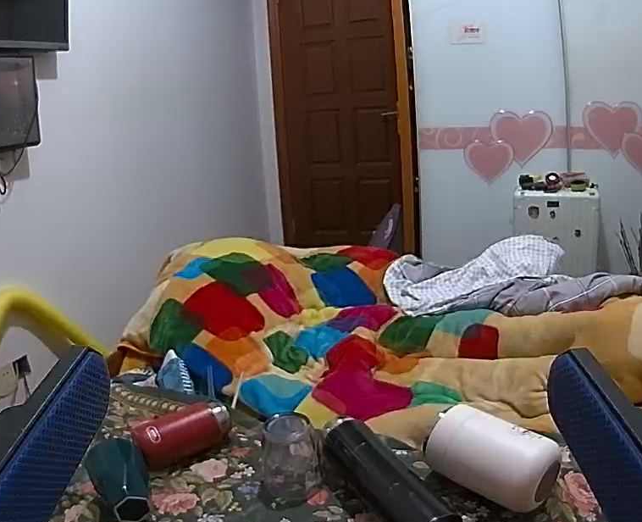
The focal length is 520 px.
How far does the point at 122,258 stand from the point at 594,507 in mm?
1913

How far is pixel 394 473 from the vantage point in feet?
1.636

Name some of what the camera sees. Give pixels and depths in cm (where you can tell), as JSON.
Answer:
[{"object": "white flask", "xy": [495, 457], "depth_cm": 48.0}, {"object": "red flask", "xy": [179, 433], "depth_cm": 61.8}, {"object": "clear glass cup", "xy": [291, 458]}, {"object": "dark green faceted cup", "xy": [120, 482], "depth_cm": 51.2}, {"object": "black flask", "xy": [393, 486], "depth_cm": 48.0}]

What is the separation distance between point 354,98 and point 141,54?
1.343 metres

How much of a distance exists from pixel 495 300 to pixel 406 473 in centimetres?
64.0

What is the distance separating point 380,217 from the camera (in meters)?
3.113

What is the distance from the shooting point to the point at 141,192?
2138 millimetres

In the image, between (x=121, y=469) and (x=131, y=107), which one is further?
(x=131, y=107)

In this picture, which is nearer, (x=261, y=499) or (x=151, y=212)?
(x=261, y=499)

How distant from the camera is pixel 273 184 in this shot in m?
3.304

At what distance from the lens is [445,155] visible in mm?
2334

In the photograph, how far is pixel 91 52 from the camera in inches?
68.87

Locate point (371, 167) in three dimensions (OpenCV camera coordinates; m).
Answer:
(0.297, -0.549, 3.049)

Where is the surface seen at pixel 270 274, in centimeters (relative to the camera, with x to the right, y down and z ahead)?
(-12.2, 3.4, 126.8)

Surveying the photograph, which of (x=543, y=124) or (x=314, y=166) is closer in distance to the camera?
(x=543, y=124)

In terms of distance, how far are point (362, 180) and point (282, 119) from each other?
2.076 feet

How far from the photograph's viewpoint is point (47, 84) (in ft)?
5.130

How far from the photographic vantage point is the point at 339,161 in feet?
10.190
